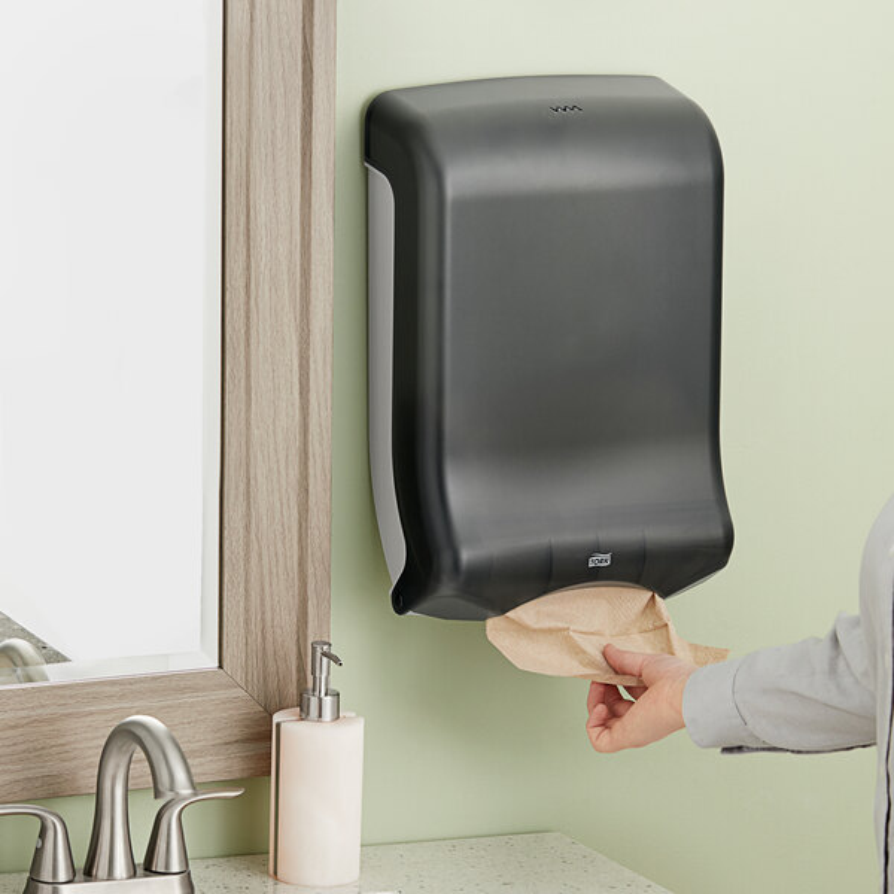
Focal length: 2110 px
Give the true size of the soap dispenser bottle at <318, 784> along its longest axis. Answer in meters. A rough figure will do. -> 0.20 m
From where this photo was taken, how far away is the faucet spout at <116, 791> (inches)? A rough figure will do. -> 64 in
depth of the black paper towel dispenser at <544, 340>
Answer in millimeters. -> 1765 mm
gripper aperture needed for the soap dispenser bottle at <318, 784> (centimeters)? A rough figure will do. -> 7 cm
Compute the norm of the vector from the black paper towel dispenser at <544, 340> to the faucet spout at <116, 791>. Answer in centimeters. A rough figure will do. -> 51 cm
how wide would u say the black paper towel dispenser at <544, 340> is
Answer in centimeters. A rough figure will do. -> 29 cm
